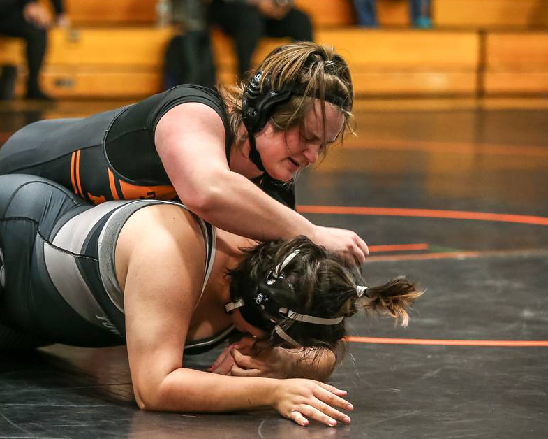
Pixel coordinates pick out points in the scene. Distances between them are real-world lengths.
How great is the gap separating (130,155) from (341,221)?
3676 millimetres

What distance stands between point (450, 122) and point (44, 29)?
3.60 m

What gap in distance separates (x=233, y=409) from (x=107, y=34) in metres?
14.1

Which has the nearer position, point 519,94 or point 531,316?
point 531,316

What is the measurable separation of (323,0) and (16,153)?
1518 centimetres

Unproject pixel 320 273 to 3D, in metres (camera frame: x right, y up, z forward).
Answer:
(0.10, -0.11, 4.01)

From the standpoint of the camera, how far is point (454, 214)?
879cm

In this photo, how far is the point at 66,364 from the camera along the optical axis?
4912 millimetres

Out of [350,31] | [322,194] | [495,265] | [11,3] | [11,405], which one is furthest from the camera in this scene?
[350,31]

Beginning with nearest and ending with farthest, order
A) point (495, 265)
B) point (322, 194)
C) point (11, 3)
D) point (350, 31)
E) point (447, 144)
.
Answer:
point (495, 265) → point (322, 194) → point (447, 144) → point (11, 3) → point (350, 31)

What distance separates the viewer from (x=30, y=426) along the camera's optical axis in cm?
395

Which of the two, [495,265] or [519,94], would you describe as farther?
[519,94]

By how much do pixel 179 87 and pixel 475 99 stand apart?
50.0 feet

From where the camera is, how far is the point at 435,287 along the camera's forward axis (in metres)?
6.31

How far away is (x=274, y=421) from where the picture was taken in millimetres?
4020

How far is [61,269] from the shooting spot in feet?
14.4

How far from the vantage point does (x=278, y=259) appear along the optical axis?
4.08 m

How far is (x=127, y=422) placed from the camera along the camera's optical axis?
13.1 feet

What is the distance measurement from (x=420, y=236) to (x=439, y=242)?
0.22 meters

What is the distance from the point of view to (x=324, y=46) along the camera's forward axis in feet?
15.0

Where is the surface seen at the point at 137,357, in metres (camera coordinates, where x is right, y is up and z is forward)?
(-0.28, -0.28, 3.94)

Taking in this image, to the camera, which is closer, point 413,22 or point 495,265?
point 495,265

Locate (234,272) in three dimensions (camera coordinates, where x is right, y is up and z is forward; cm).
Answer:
(-9, -12, 429)
